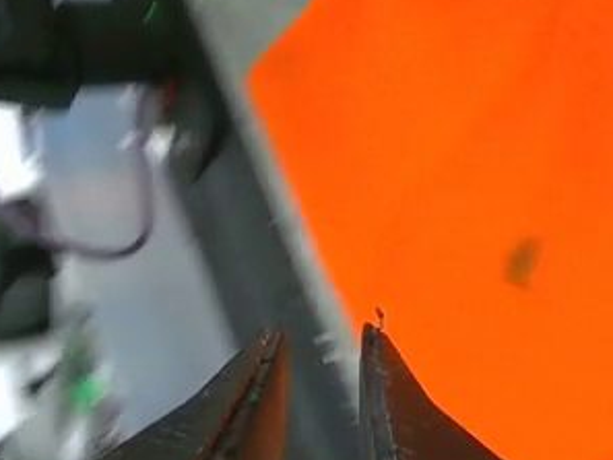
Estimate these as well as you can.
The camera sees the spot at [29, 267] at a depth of 241 cm.
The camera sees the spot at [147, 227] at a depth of 68 cm.
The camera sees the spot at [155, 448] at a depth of 9 cm.
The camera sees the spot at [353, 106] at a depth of 31 cm.
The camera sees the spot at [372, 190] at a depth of 31 cm.
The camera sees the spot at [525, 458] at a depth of 26 cm.
